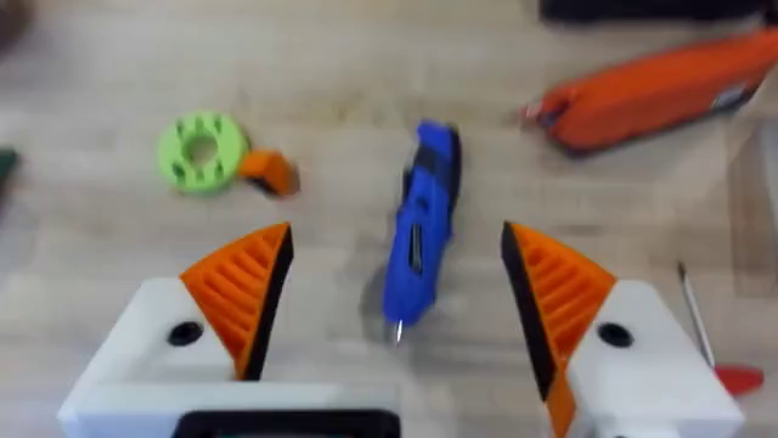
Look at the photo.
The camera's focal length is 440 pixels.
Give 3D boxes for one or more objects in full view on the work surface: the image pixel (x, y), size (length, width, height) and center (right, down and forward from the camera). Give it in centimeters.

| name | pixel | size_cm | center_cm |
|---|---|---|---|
| orange plastic part | [269, 170] | [3.6, 2.7, 8.8] | [-11.1, -4.4, 41.9] |

